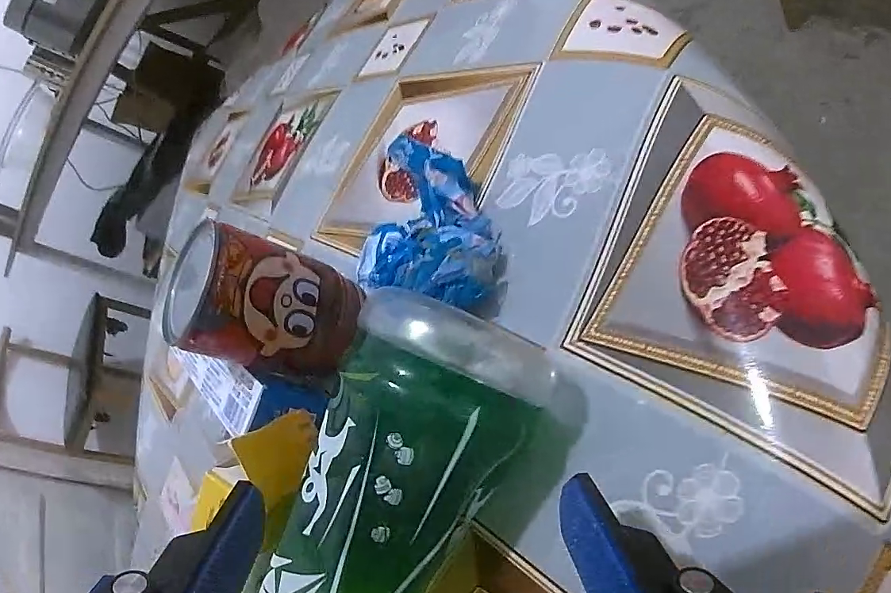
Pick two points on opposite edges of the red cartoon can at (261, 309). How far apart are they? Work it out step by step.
Actual size ~ 6.0 cm
Opposite edges: (242, 365), (283, 247)
Size in the image = sqrt((283 - 242)**2 + (365 - 247)**2) = 125 px
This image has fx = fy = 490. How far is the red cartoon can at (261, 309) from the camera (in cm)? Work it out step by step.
Depth = focal length * actual size / size in the image = 490 * 6.0 / 125 = 23.5 cm
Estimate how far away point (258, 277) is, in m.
0.211
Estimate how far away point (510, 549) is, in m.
0.172
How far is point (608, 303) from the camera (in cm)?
16.7
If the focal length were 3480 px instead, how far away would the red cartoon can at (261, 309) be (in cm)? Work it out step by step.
Depth = focal length * actual size / size in the image = 3480 * 6.0 / 125 = 167.0 cm
